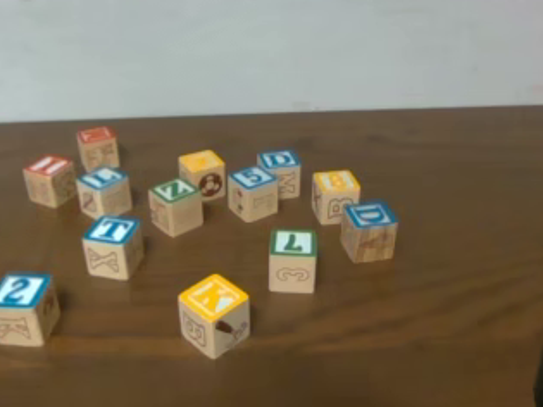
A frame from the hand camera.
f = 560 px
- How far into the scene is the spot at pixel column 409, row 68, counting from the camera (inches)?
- 24.3 in
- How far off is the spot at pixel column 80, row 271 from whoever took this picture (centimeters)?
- 38.2 cm
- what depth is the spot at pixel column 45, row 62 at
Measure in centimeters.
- 57.0 cm
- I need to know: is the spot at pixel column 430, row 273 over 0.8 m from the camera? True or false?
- false
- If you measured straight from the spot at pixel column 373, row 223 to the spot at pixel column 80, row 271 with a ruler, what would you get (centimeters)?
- 20.4 cm
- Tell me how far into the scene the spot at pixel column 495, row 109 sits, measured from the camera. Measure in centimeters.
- 64.2 cm
